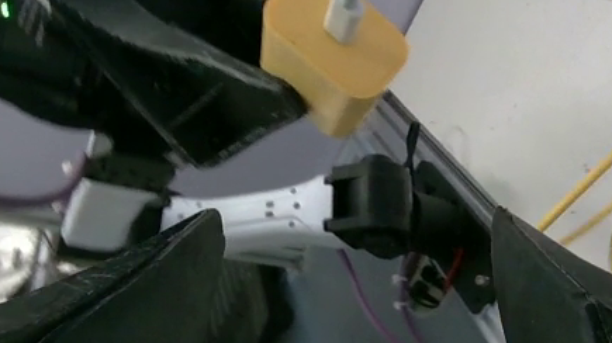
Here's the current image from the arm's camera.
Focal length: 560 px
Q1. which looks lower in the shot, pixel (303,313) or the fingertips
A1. pixel (303,313)

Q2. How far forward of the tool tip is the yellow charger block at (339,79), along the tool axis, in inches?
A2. 1.7 in

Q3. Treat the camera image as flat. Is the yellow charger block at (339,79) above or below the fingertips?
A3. above

